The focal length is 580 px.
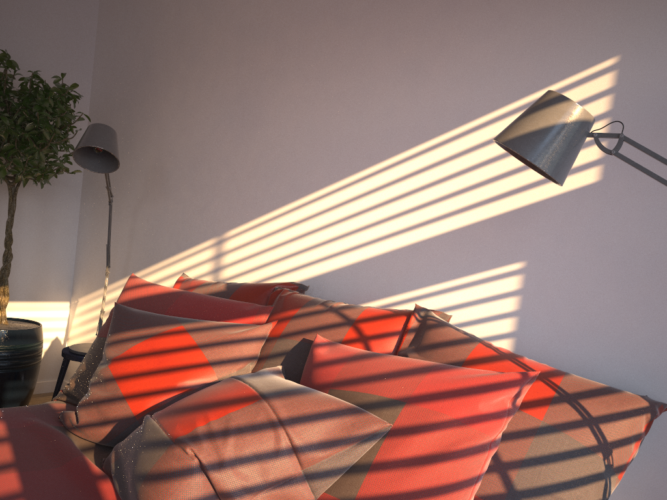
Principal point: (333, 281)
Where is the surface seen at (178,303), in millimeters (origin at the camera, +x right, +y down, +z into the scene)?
(-602, 85, 2237)

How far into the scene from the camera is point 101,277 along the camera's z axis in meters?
3.65

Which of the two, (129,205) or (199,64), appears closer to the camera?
(199,64)

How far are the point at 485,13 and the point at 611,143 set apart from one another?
66 cm

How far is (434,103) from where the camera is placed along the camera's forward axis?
6.99ft

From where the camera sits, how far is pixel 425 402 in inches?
55.2

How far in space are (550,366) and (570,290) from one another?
11.0 inches

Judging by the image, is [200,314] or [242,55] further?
[242,55]

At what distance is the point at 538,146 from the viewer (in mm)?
1263

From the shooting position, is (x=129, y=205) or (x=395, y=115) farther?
(x=129, y=205)

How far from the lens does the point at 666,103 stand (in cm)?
164

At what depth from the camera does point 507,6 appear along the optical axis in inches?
77.1

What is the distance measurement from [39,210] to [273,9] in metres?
2.04

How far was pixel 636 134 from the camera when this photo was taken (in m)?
1.69

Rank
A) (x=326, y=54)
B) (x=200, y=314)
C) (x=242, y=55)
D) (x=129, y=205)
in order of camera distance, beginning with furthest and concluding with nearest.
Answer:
(x=129, y=205)
(x=242, y=55)
(x=326, y=54)
(x=200, y=314)

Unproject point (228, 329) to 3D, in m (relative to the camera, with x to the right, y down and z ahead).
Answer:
(-0.37, 0.17, 2.02)

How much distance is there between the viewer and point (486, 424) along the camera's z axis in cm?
136

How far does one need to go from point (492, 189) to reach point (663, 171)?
0.52m

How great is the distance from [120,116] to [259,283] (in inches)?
72.0

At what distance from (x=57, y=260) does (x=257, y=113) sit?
1.91 meters

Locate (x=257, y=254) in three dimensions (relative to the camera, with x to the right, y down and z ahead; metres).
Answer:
(-0.36, -0.13, 2.73)

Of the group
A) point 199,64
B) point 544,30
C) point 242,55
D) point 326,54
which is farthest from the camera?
point 199,64

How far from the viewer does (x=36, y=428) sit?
1.73m
